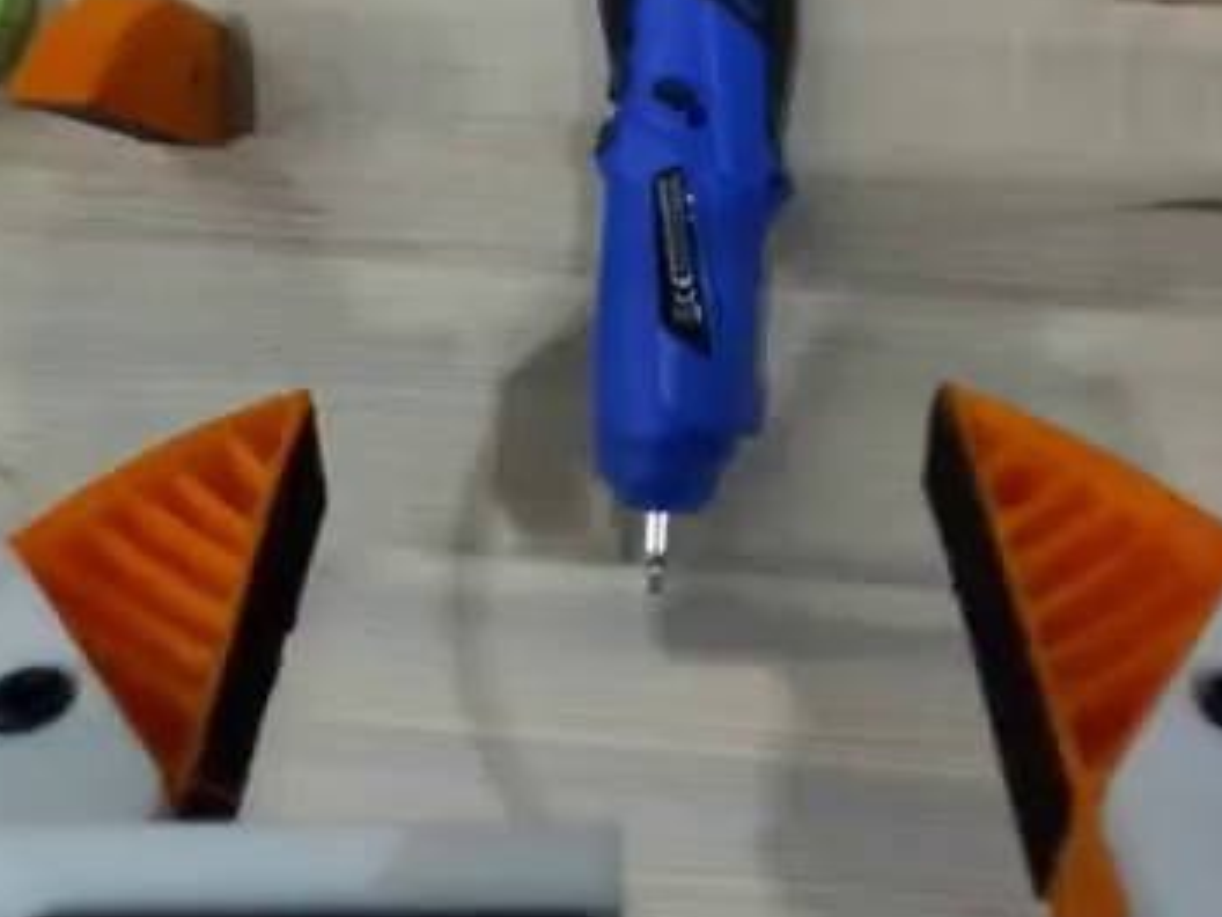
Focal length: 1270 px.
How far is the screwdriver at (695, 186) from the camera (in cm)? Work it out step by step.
Actual size ~ 5.2 cm
Opposite edges: (601, 184), (785, 188)
Apparent size = sqrt((785 - 601)**2 + (188 - 184)**2) = 184 px
Depth = focal length * actual size / apparent size = 1270 * 5.2 / 184 = 35.9 cm
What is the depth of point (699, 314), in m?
0.343
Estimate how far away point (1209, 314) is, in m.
0.378
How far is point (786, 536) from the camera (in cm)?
38.8
